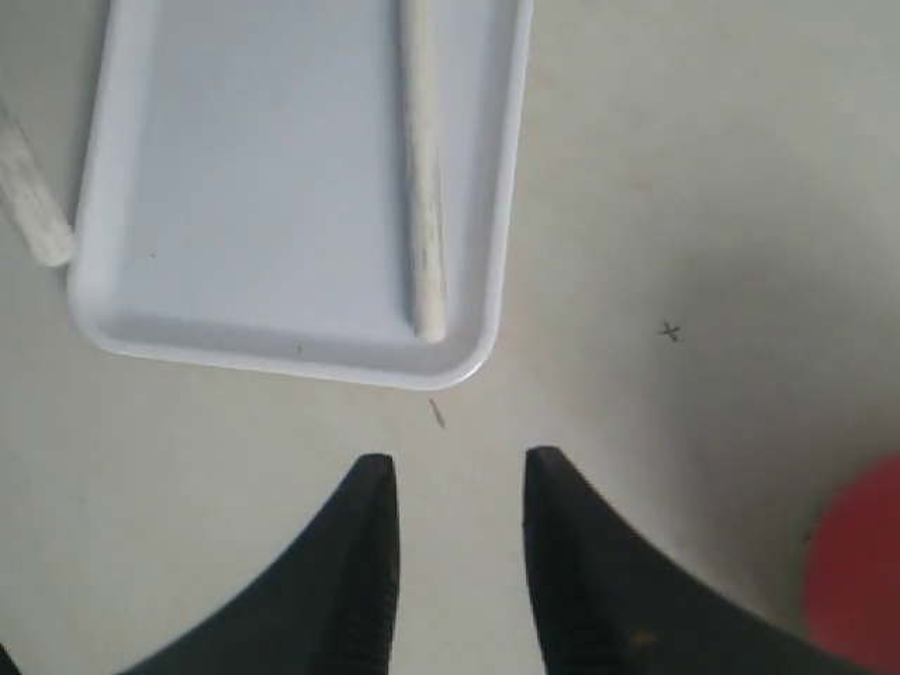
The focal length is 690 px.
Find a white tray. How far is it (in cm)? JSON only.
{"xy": [242, 214], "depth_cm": 32.7}
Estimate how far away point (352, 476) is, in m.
0.106
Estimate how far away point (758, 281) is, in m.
0.300
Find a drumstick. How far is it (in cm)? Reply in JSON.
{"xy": [436, 287], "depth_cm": 31.3}
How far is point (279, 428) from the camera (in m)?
0.316
